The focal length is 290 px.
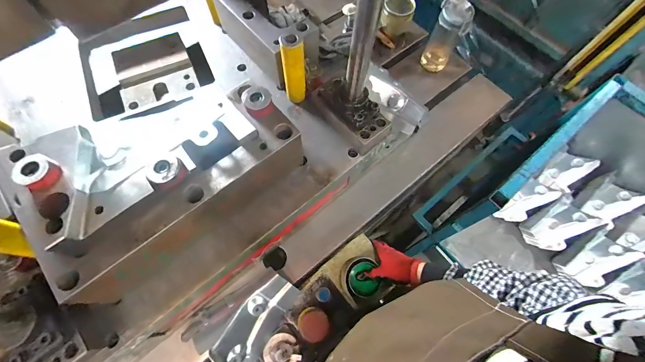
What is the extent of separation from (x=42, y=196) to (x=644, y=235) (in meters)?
1.593

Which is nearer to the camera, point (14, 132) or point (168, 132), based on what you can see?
point (168, 132)

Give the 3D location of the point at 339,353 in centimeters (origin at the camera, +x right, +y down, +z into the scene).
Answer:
(2.0, 20.1, 34.0)

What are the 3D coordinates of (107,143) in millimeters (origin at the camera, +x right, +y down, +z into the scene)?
(-305, -53, 415)

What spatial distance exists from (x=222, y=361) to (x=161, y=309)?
0.147 metres

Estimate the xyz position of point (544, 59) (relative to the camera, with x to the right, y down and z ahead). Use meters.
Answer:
(1.067, -0.583, 1.401)

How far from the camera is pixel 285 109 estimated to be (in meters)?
0.600

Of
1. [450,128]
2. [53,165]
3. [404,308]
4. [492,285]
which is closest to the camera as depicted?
[404,308]

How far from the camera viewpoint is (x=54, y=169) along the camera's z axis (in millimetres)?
366

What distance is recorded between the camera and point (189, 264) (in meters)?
0.481

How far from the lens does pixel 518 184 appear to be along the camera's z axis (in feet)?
2.460

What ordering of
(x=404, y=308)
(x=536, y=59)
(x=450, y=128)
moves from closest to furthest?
(x=404, y=308) < (x=450, y=128) < (x=536, y=59)

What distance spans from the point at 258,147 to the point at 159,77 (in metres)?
0.421

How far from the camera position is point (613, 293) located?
958mm

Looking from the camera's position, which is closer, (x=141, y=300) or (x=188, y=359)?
(x=141, y=300)

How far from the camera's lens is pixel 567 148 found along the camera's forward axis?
110.3 cm

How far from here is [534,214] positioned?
1033mm

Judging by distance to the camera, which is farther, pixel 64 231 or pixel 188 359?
pixel 188 359

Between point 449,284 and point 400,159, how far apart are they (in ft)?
1.906

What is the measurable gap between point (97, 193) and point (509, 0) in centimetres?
174.9

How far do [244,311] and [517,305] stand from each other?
433 mm

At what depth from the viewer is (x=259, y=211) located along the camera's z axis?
511mm

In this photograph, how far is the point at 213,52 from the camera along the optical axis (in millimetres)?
651
